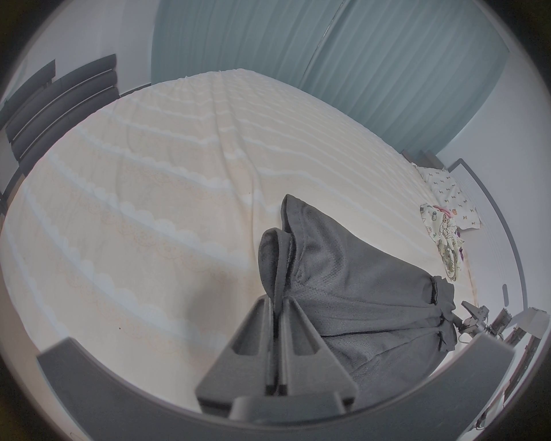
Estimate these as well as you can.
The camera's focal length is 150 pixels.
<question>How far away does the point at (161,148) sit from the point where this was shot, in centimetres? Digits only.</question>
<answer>18.2</answer>
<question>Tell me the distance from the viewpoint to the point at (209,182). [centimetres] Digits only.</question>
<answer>17.6</answer>
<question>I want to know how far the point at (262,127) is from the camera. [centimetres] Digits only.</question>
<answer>30.1</answer>
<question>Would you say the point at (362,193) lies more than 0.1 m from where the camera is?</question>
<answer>yep</answer>
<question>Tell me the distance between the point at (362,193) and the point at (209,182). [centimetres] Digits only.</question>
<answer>31.0</answer>
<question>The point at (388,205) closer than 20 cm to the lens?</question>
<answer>nope</answer>
